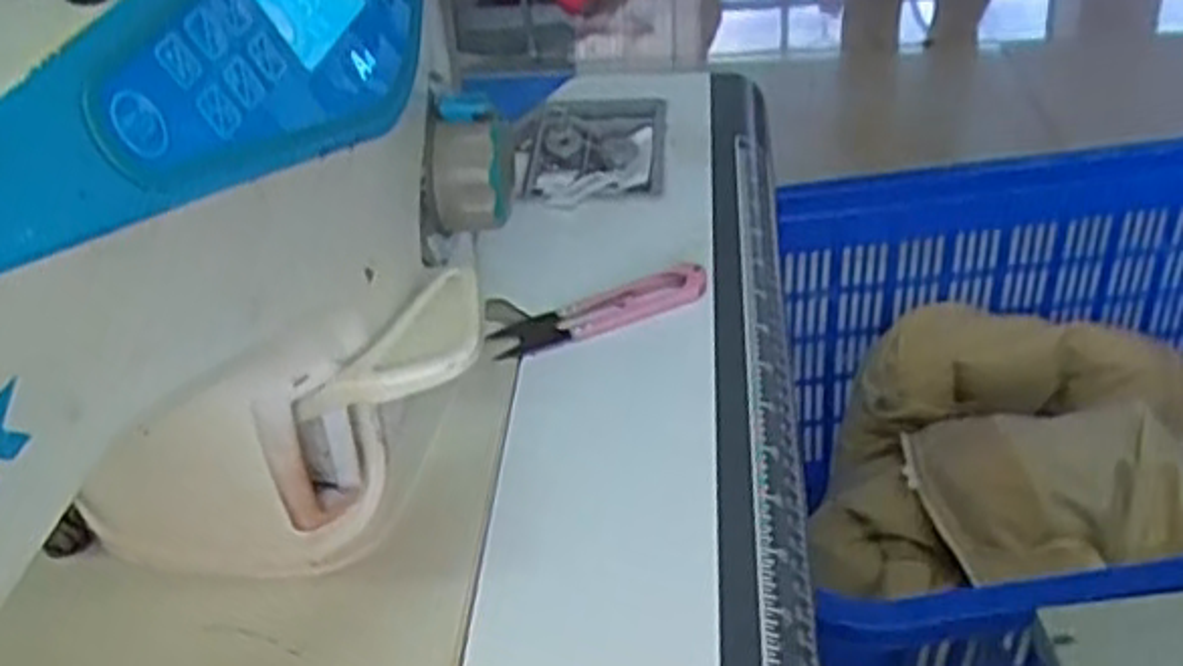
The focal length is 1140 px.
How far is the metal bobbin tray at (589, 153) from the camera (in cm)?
65.4
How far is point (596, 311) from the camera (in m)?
0.50
